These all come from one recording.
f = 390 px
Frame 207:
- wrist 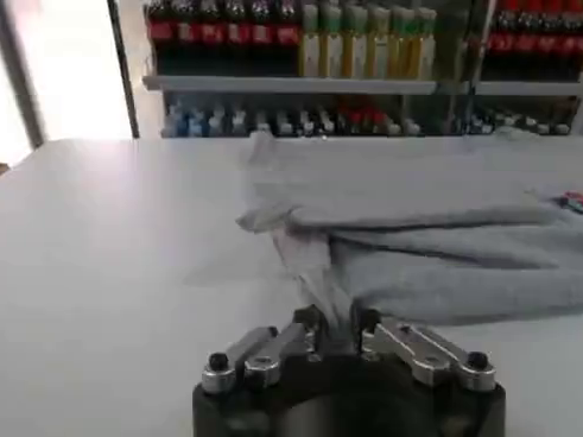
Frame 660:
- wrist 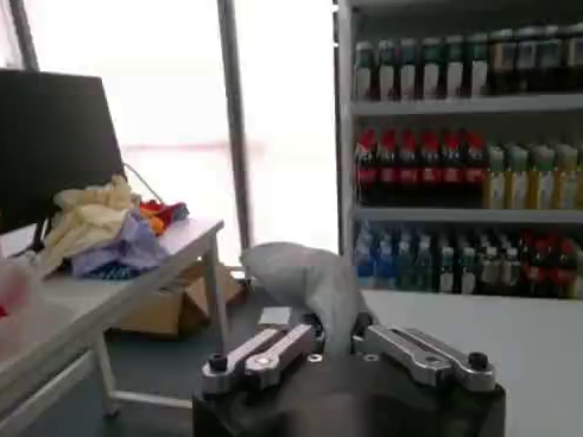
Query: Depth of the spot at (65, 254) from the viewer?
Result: Roughly 80.6 cm
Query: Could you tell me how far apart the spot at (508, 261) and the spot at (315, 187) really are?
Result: Roughly 106.1 cm
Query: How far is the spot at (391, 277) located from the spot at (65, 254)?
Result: Roughly 102.8 cm
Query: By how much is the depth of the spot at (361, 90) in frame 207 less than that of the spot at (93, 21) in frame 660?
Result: 94.6 cm
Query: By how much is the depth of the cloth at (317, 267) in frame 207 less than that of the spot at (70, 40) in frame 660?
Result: 196.4 cm
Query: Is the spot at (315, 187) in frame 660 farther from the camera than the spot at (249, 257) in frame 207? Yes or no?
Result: Yes
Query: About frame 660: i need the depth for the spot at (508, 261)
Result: Roughly 128.7 cm
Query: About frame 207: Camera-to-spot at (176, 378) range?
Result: Roughly 19.3 cm
